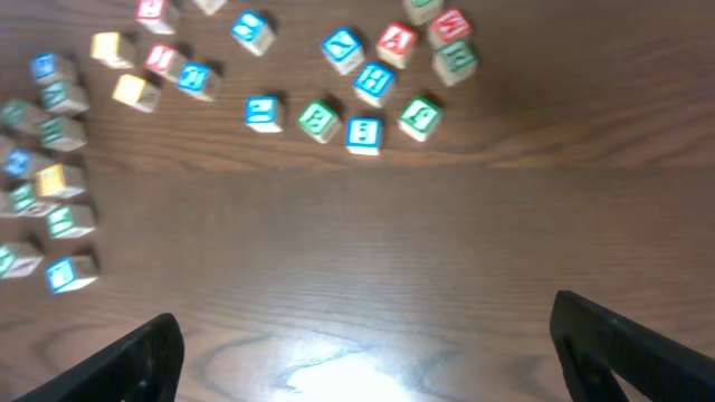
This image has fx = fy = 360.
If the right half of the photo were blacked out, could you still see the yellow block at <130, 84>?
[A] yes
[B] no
A

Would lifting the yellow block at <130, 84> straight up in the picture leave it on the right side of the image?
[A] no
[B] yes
A

